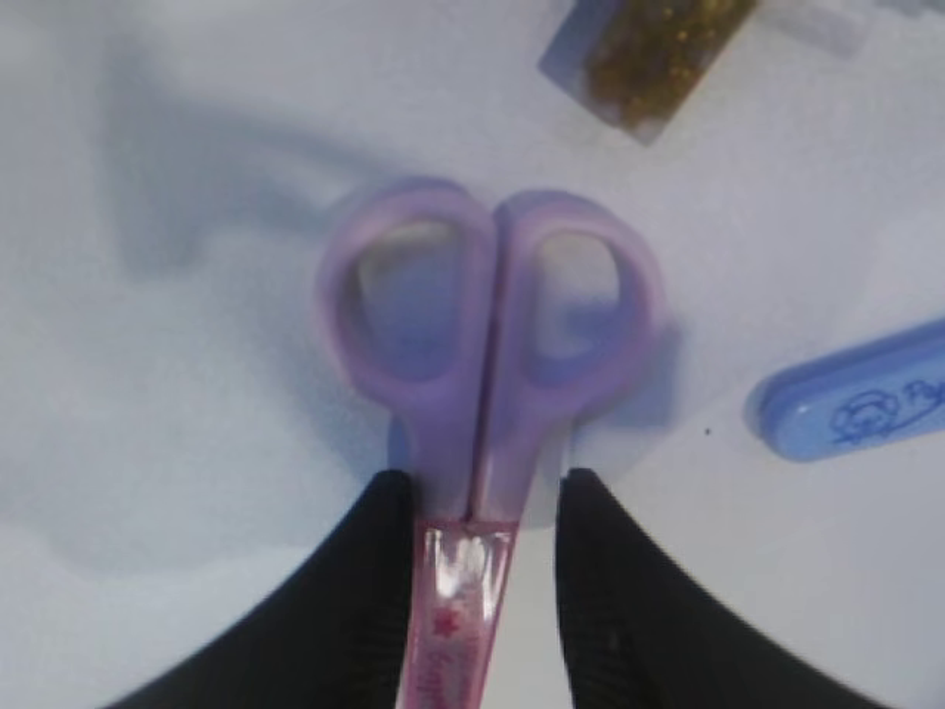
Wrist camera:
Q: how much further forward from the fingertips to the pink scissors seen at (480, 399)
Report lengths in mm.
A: Moving straight along its axis, the tool tip reaches the level of the pink scissors seen at (480, 399) after 6 mm.
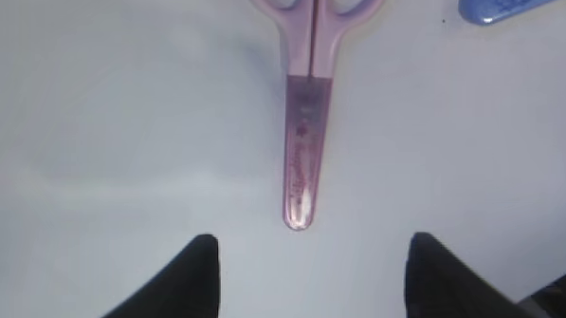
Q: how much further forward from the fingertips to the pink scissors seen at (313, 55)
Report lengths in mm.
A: Moving straight along its axis, the tool tip reaches the level of the pink scissors seen at (313, 55) after 86 mm.
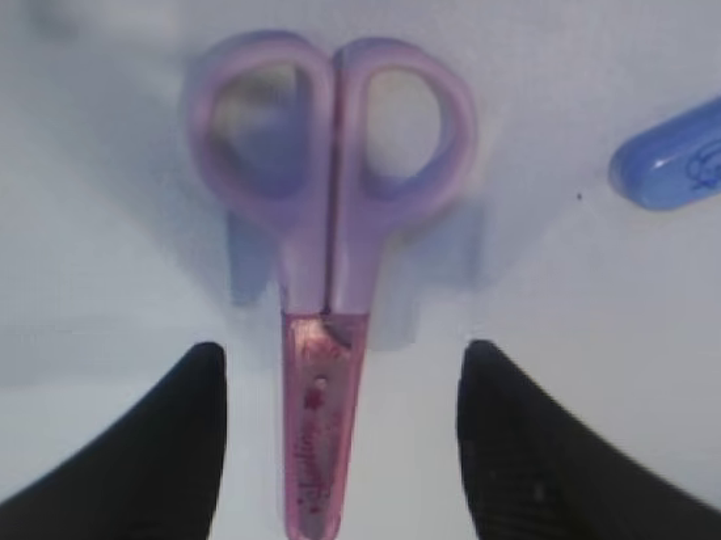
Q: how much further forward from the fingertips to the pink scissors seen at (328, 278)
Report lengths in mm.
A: Moving straight along its axis, the tool tip reaches the level of the pink scissors seen at (328, 278) after 21 mm.
